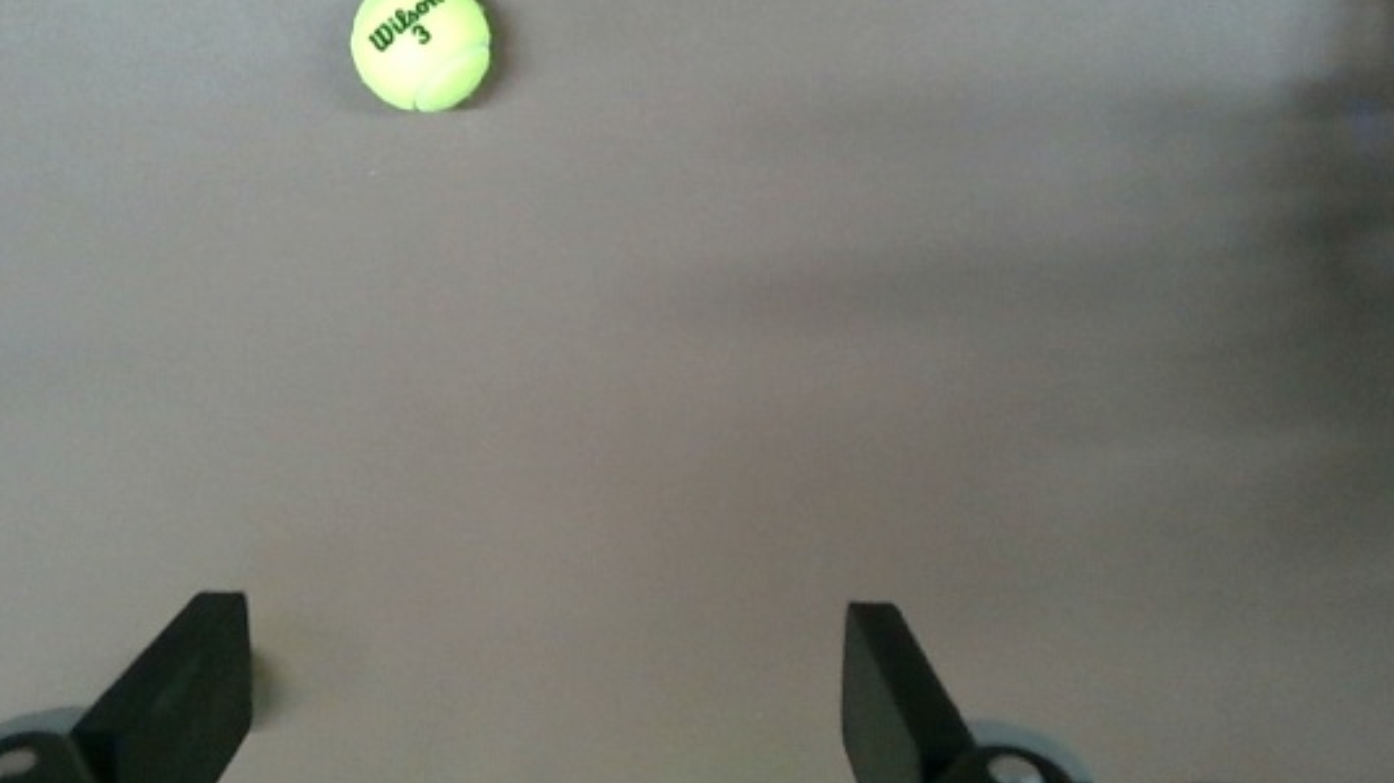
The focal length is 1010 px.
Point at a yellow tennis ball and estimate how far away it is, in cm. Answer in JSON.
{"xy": [422, 37], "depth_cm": 48.7}
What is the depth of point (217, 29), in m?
0.538
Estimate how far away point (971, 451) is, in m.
0.595
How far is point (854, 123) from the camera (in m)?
0.548
